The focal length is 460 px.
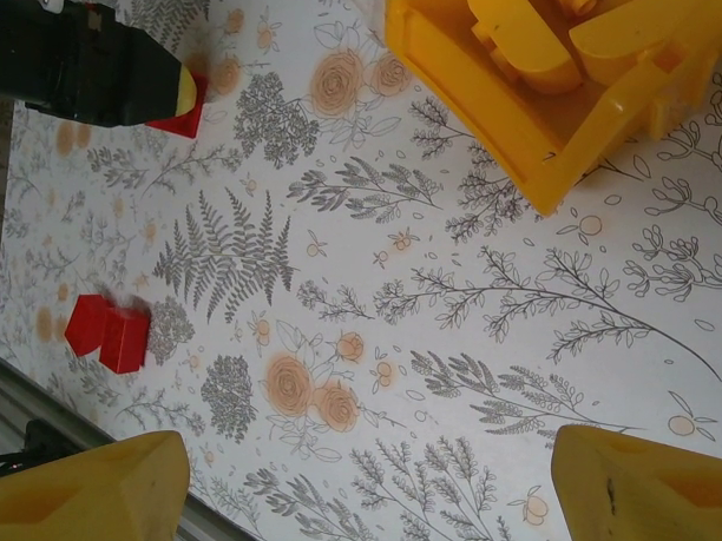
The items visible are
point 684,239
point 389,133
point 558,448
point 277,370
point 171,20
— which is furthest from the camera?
point 171,20

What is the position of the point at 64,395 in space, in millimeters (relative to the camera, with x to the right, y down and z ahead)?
(-308, 130, 474)

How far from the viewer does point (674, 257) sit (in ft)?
0.610

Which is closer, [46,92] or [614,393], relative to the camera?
[614,393]

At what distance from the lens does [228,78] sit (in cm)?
34.3

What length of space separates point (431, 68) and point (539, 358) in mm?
143

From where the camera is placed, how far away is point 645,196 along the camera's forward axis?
19.2 cm

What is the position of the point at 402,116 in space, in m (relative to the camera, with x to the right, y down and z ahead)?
(0.024, -0.087, 0.259)

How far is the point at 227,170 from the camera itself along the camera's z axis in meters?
0.341

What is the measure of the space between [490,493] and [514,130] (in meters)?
0.172

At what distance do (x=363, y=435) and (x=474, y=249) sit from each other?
4.95 inches

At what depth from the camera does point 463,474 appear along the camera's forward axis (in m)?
0.234

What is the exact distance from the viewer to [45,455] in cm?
45.8

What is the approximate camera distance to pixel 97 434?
0.437 m

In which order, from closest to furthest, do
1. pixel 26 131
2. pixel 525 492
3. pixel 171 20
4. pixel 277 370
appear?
pixel 525 492 < pixel 277 370 < pixel 171 20 < pixel 26 131

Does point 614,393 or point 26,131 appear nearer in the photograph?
point 614,393

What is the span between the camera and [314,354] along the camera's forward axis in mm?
290

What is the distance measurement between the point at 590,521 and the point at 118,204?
1.467 feet

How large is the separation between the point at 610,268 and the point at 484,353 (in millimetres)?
70

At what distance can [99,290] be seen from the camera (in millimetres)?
440

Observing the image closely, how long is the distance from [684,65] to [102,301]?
1.464ft

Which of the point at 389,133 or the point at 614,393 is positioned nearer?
the point at 614,393

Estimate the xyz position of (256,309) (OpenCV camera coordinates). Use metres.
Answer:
(-0.072, 0.027, 0.320)
